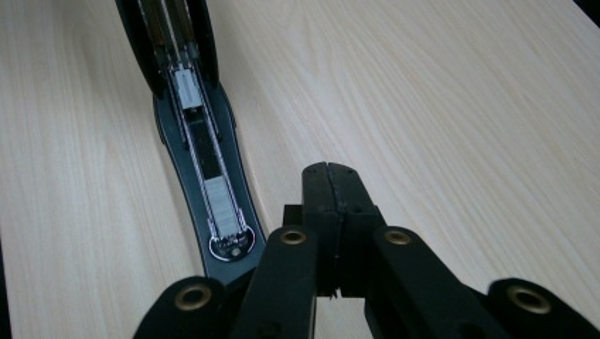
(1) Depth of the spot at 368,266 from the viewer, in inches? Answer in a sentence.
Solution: The spot at 368,266 has a depth from the camera of 3.0 in.
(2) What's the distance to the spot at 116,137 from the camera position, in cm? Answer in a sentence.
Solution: Looking through the camera, the spot at 116,137 is about 21.8 cm away.
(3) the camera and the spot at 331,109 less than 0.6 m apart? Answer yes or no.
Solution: Yes.
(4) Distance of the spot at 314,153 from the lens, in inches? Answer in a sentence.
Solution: The distance from the camera to the spot at 314,153 is 9.4 in.
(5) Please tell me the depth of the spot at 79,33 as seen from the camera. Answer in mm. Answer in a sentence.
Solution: Relative to the camera, the spot at 79,33 sits at a depth of 247 mm.
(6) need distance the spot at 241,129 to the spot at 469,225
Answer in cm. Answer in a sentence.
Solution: The segment joining the spot at 241,129 and the spot at 469,225 has a length of 19.0 cm.
